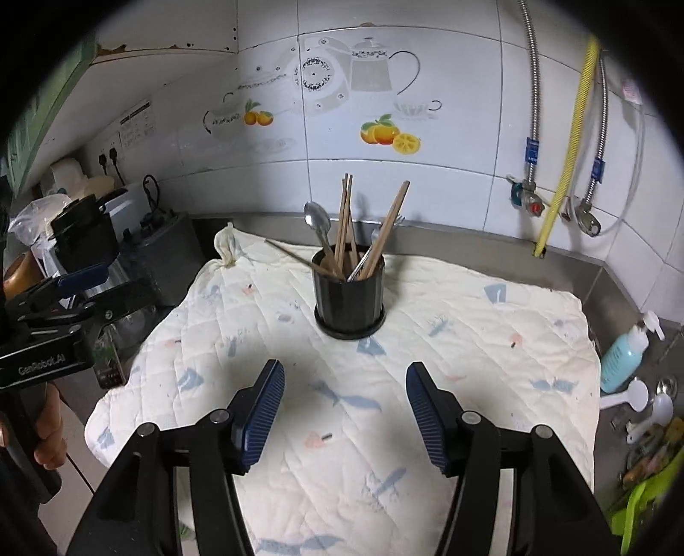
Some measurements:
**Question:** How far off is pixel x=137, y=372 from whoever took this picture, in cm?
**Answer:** 34.0

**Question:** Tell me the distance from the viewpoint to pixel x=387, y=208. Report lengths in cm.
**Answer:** 46.1

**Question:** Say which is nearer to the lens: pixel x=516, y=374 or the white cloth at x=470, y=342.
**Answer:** pixel x=516, y=374

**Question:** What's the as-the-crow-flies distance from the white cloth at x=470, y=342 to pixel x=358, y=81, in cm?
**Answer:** 45.9

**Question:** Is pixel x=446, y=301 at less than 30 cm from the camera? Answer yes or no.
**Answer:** No

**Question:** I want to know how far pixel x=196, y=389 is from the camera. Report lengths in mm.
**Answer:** 328

